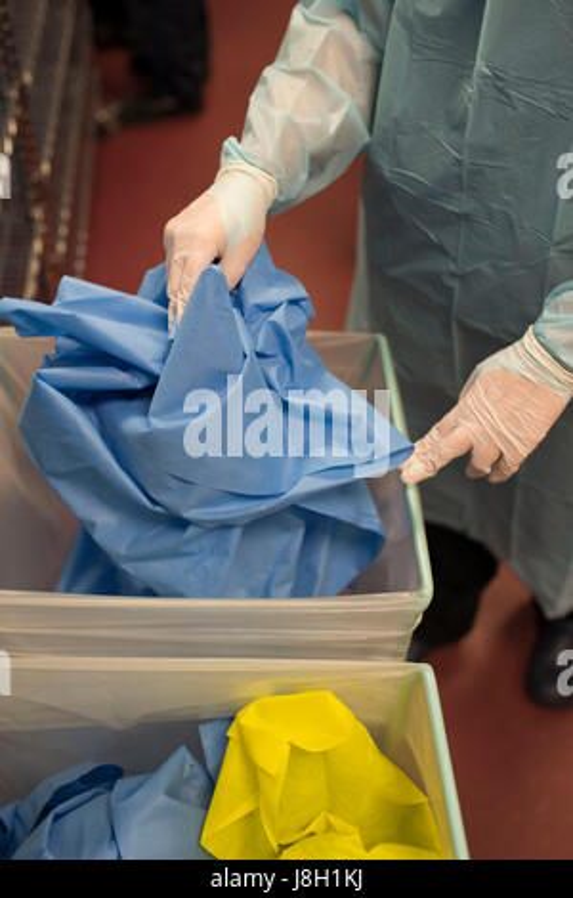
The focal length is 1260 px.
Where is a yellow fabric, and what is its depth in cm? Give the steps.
Pixel: (312, 790)
Edge pixels: (224, 765), (434, 822)
Size in pixels = √((434 - 224)² + (822 - 765)²) = 218 px
Physical size ≈ 19.1 cm
Distance = focal length · physical size / size in pixels = 1260 · 19.1 / 218 = 110.4 cm
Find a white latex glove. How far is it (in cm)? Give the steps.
Pixel: (218, 230)
Edge pixels: (170, 321), (262, 171)
Size in pixels = √((262 - 170)² + (321 - 171)²) = 176 px
Physical size ≈ 17.8 cm
Distance = focal length · physical size / size in pixels = 1260 · 17.8 / 176 = 127.4 cm
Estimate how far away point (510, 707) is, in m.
1.80
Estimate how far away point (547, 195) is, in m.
1.27
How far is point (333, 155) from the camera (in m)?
1.39
